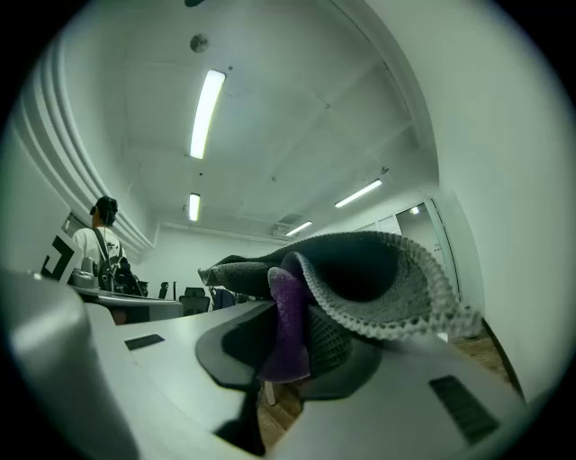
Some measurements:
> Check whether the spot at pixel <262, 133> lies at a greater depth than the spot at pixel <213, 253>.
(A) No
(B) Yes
(A) No
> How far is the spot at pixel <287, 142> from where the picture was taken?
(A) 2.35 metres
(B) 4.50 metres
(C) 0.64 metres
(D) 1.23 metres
(A) 2.35 metres
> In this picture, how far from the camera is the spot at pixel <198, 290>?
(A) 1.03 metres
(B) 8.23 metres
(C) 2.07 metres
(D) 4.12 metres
(C) 2.07 metres
